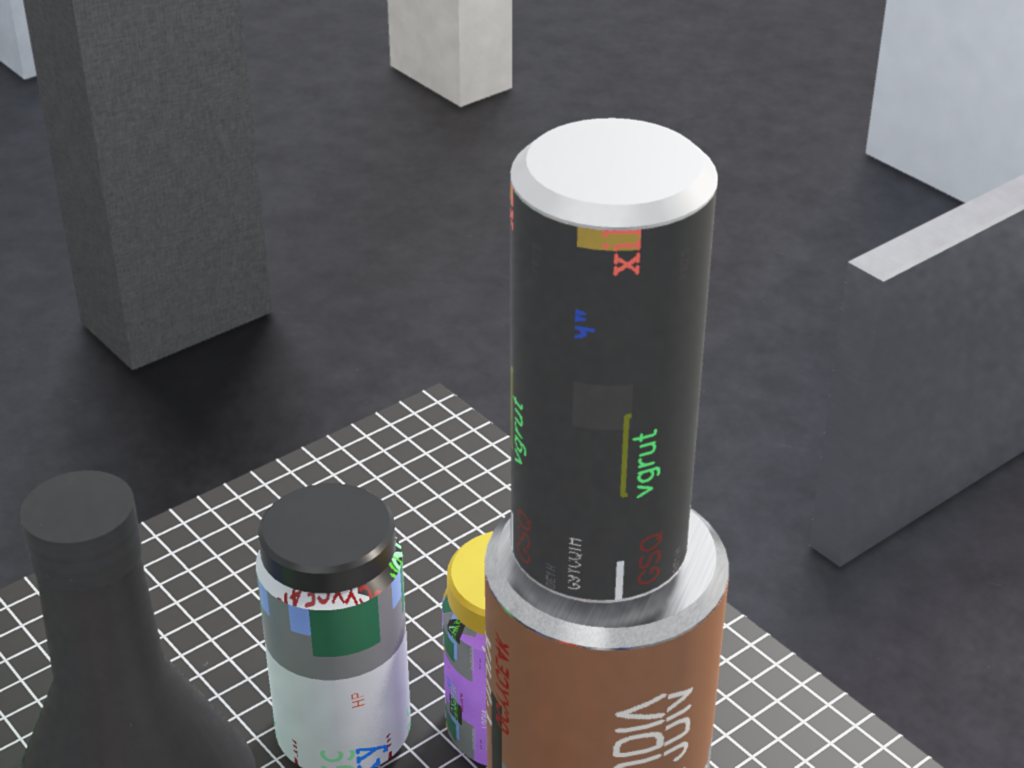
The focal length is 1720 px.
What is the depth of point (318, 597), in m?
0.71
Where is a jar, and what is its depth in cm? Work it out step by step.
Location: (334, 626)
Opposite edges: (263, 629), (405, 622)
Apparent span = sqrt((405 - 263)^2 + (629 - 622)^2) = 142 px
Physical span: about 6.0 cm
Distance from the camera = focal length * physical span / apparent span = 1720 * 6.0 / 142 = 72.7 cm
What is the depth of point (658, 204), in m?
0.42
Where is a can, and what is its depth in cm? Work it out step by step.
Location: (604, 666)
Opposite edges: (485, 638), (721, 638)
Apparent span = 721 - 485 = 236 px
Physical span: about 7.1 cm
Distance from the camera = focal length * physical span / apparent span = 1720 * 7.1 / 236 = 51.7 cm
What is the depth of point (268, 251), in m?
2.78
